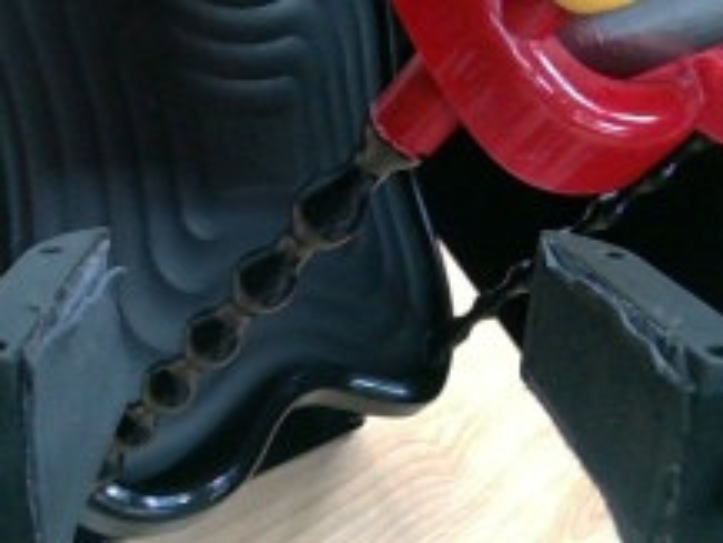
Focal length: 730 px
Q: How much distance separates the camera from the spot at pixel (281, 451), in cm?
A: 44.7 cm
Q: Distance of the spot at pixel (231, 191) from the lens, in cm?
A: 34.5 cm
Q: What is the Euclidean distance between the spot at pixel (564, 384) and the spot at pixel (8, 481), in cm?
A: 7.2 cm
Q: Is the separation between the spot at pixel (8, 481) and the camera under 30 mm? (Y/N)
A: N
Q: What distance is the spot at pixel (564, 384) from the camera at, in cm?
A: 10.3 cm
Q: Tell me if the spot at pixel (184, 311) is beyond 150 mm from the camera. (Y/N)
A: Y
